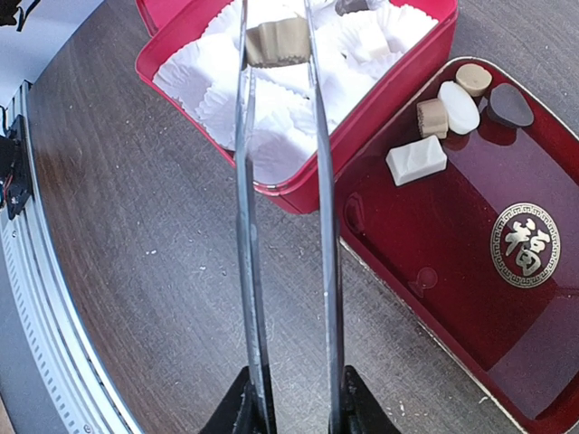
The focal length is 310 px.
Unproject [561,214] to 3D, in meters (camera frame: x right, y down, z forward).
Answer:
(0.182, 0.000, 0.154)

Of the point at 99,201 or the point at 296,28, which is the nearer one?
the point at 296,28

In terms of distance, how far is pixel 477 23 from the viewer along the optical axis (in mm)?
195

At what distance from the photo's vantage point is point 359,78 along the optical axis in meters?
0.193

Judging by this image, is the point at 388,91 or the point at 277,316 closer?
the point at 388,91

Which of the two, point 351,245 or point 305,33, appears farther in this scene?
point 351,245

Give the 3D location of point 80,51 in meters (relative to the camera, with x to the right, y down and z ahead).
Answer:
(-0.330, -0.252, 0.349)

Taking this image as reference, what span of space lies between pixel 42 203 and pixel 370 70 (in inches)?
15.55

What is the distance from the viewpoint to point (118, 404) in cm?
21.7

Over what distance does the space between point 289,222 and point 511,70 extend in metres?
0.212

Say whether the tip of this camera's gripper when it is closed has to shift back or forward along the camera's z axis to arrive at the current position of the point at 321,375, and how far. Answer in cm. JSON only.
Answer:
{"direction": "forward", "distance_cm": 9.0}

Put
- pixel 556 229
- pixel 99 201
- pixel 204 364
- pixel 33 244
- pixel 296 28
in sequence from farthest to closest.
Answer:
pixel 33 244 → pixel 99 201 → pixel 204 364 → pixel 556 229 → pixel 296 28

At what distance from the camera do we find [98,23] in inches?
14.02

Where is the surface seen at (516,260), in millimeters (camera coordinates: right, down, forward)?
(142, 30, 159)

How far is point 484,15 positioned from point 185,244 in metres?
0.321

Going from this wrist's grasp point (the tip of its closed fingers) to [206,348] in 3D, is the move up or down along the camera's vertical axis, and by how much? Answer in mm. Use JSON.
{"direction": "down", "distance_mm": 44}

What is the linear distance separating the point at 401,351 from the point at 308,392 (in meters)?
0.067

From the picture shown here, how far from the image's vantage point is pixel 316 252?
19.9 cm

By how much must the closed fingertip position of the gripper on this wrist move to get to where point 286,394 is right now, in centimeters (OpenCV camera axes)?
(-0.7, 6.8, 9.3)

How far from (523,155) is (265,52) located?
0.184m

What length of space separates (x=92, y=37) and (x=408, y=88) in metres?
0.464

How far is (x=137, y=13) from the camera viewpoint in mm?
322

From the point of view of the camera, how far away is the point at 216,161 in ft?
0.762

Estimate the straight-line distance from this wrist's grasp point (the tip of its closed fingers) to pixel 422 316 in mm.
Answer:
101

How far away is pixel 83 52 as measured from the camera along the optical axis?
13.58 inches

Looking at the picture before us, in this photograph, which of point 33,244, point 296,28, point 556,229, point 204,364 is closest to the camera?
point 296,28

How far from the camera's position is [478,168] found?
17.7 cm
